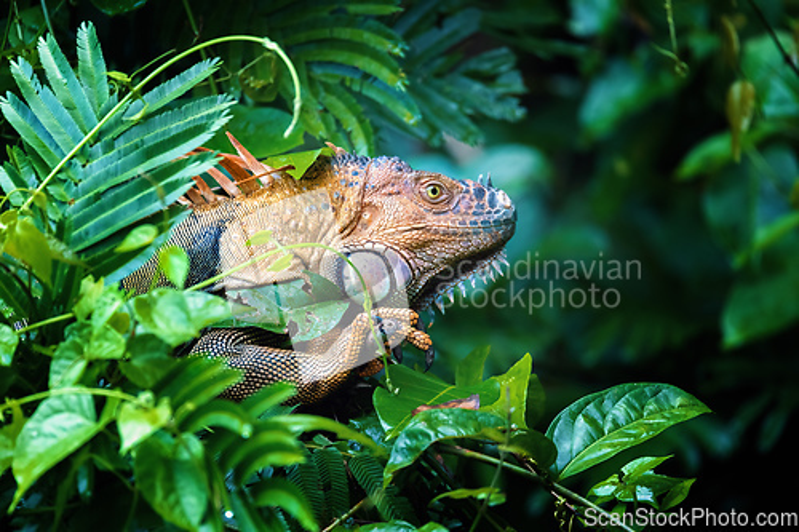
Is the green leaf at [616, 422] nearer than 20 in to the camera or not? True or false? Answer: False
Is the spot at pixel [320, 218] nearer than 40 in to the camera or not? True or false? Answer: True
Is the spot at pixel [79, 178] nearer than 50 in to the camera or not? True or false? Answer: True
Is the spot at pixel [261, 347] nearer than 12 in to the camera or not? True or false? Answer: False
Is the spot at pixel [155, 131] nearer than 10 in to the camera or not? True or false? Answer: False
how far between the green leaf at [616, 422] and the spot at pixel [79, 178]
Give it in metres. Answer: Around 0.402 m.
